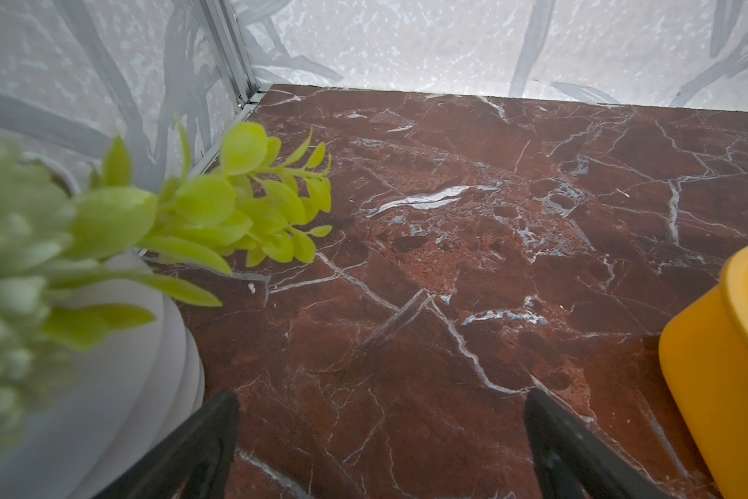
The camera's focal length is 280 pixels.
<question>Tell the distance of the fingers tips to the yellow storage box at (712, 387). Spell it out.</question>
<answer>fifteen centimetres</answer>
